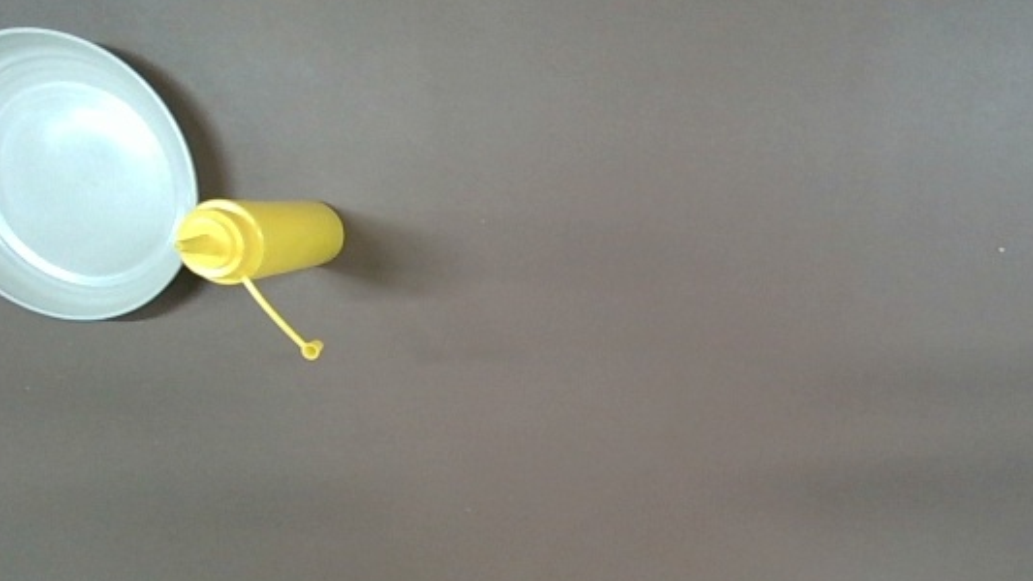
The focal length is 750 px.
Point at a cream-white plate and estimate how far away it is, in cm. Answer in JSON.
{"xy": [88, 165], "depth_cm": 54.5}
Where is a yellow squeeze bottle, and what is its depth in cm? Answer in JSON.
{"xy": [235, 243], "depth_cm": 41.4}
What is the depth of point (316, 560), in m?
0.63
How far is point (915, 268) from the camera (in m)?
0.56
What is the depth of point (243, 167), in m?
0.55
